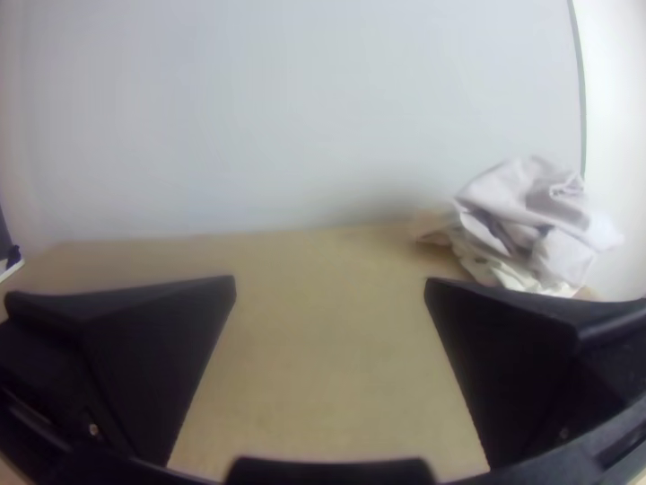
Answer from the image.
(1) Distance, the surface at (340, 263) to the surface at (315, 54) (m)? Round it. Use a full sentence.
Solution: The straight-line distance between the surface at (340, 263) and the surface at (315, 54) is 0.44 meters.
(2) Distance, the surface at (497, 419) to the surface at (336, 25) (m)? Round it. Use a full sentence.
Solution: The straight-line distance between the surface at (497, 419) and the surface at (336, 25) is 0.68 meters.
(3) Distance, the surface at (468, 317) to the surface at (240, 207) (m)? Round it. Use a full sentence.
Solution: The straight-line distance between the surface at (468, 317) and the surface at (240, 207) is 0.70 meters.
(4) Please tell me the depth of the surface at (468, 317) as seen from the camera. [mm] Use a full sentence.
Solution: Measured from the camera, the surface at (468, 317) is 79 millimeters away.
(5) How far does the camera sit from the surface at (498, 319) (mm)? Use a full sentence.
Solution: Along the camera's viewing axis, the surface at (498, 319) is 65 millimeters out.
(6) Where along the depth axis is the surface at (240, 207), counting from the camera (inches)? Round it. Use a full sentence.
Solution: The surface at (240, 207) lies at roughly 29 inches from the camera.
